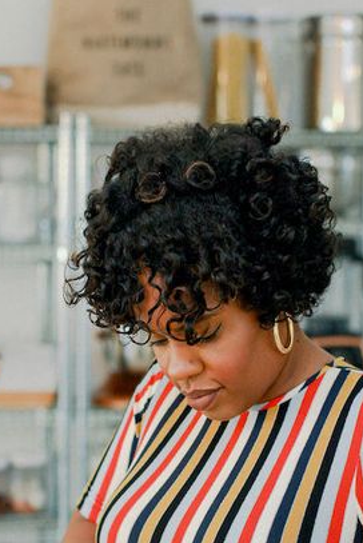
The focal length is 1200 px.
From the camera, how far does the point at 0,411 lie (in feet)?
11.7

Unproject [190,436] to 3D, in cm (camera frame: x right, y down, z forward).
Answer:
(1, 21, 154)

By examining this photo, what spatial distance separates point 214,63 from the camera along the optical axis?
3.77 m

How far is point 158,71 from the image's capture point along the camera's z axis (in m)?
3.55

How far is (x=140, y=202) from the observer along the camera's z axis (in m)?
1.34

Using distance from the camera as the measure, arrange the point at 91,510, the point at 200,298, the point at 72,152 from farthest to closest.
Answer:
the point at 72,152
the point at 91,510
the point at 200,298

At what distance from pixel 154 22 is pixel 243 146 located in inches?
90.5

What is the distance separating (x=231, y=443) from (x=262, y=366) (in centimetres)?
13

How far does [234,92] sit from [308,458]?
2463mm

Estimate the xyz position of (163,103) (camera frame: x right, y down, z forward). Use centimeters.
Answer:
(-5, -49, 356)

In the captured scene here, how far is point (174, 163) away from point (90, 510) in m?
0.59

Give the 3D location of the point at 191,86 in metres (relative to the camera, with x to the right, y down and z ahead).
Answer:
(0.03, -0.54, 3.58)

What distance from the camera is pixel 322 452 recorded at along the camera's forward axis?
139cm

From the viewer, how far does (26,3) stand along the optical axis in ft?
12.7

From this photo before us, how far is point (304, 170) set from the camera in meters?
1.38

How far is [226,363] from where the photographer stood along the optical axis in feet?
4.47

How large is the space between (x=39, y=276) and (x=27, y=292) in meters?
0.07

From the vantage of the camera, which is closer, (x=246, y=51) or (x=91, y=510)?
(x=91, y=510)

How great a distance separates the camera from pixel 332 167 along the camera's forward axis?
390cm

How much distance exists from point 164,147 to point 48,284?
2522mm

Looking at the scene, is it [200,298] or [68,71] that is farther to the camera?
[68,71]

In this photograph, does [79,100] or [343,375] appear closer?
[343,375]

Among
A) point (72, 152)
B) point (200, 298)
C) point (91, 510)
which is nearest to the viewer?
point (200, 298)
